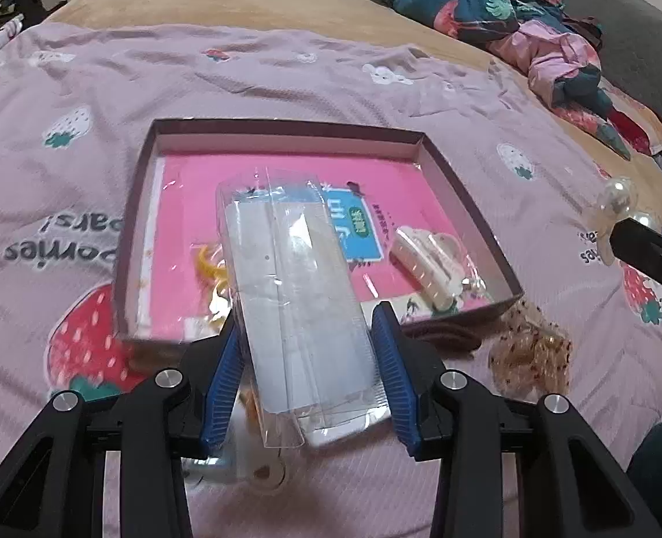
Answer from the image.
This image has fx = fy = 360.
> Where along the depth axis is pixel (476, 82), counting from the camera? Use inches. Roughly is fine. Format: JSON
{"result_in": 25}
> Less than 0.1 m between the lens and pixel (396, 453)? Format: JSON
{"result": false}
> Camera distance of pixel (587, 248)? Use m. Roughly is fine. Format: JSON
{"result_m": 0.39}
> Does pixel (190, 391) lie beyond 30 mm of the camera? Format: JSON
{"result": true}
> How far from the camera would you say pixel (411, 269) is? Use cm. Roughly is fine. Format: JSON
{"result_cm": 29}
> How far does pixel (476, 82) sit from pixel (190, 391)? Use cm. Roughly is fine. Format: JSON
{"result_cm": 77}
